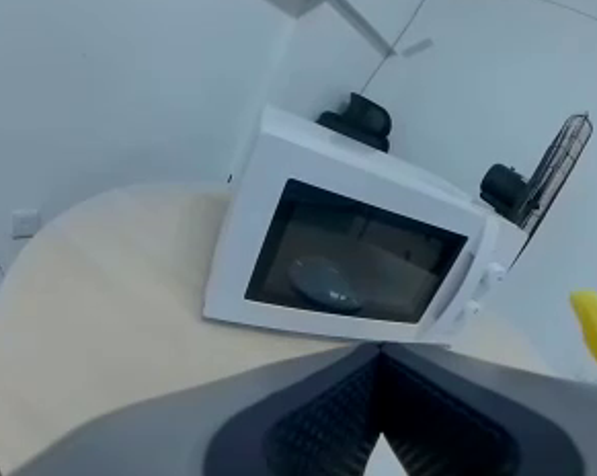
How far do you reckon the spot at pixel (538,267) is from the spot at pixel (585,109) in cm? Just the number. 83.6
Which is closer: the spot at pixel (370,52), the spot at pixel (228,300)? spot at pixel (228,300)
the depth at the spot at pixel (538,267) in cm? Just the number. 122.0
How much distance lies between the spot at pixel (452,1) and the spot at pixel (370,52), point to point in cm? Just the number. 61.0
